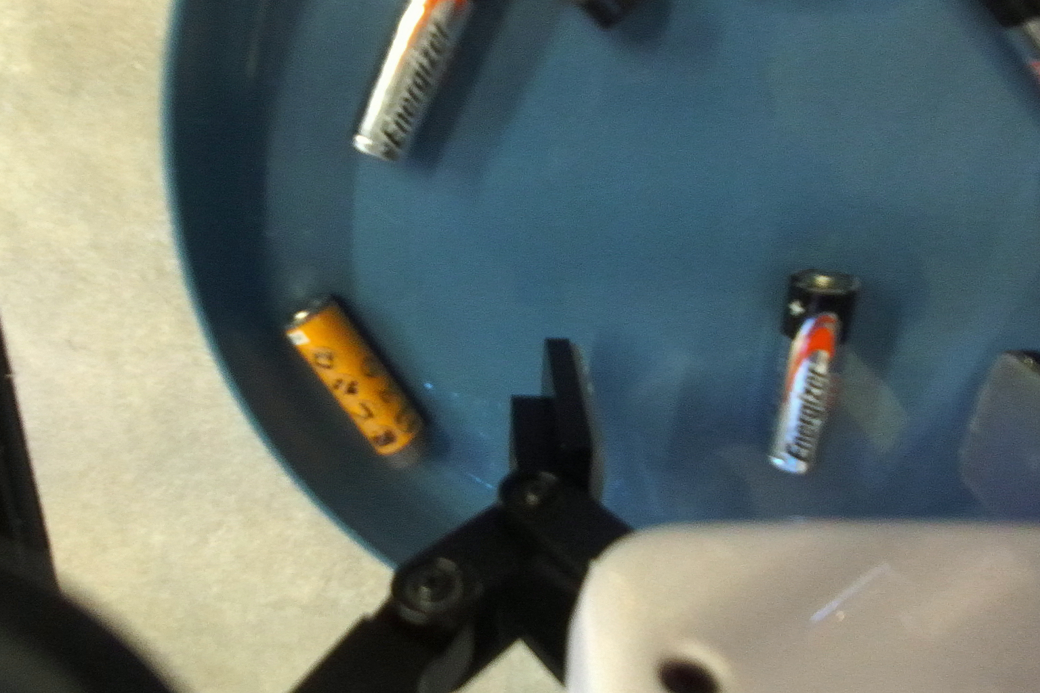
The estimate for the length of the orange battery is 0.044 m.
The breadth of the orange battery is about 0.014 m.
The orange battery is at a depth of 0.175 m.
